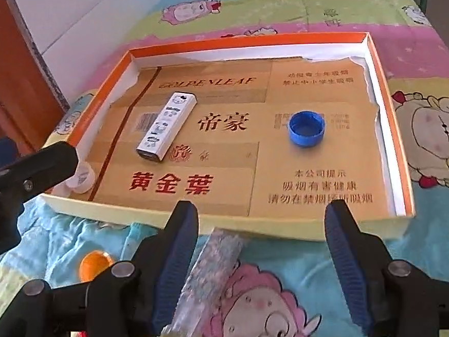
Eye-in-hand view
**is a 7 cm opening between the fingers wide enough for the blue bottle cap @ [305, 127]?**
yep

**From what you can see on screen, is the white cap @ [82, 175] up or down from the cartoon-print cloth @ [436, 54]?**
down

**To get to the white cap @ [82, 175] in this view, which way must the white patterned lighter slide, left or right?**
left

